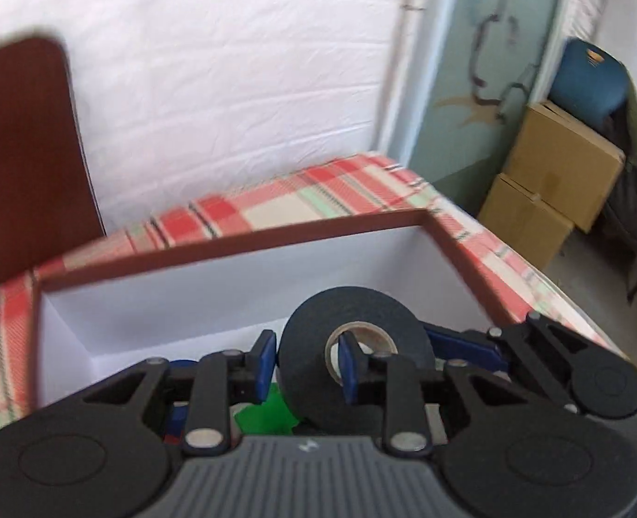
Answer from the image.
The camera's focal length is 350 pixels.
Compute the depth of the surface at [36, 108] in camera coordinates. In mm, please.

206 mm

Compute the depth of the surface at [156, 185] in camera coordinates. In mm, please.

377 mm

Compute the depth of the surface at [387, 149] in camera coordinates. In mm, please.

637 mm

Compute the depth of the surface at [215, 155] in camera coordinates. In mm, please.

413 mm

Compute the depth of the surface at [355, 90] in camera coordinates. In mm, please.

509 mm

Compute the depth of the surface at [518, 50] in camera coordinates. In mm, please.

775 mm

